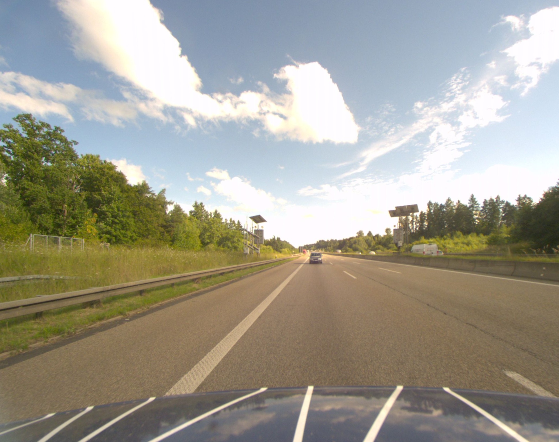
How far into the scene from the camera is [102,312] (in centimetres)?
761

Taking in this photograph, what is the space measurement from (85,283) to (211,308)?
18.5 ft

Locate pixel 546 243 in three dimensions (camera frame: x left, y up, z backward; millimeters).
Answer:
(-38012, -2986, -32960)

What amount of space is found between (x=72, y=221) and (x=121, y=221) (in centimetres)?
911

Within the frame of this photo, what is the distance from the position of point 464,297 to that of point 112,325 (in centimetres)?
1052

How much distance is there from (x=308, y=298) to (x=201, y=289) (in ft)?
18.2

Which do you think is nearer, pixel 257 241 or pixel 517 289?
pixel 517 289

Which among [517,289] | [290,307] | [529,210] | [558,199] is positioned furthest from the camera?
[529,210]

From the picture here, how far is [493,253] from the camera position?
37.8 m

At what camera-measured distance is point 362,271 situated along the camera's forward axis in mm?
20131

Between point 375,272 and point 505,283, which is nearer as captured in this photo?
point 505,283

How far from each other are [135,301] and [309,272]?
1394 cm

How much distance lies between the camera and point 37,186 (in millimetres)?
48372

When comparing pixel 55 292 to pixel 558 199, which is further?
pixel 558 199

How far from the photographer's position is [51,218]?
4727cm

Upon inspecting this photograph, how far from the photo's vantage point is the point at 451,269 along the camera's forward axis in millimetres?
18709

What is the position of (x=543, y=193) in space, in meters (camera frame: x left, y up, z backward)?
(-37.81, 4.03, -34.04)

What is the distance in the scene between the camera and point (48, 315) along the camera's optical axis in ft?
19.3

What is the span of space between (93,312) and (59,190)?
48.5m

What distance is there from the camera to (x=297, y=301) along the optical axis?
346 inches

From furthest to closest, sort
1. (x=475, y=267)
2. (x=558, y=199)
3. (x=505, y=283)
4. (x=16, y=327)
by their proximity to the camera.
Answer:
(x=558, y=199) > (x=475, y=267) > (x=505, y=283) > (x=16, y=327)

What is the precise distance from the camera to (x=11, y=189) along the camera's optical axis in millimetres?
40242

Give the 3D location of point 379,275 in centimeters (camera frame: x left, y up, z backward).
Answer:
(-673, -360, -1656)
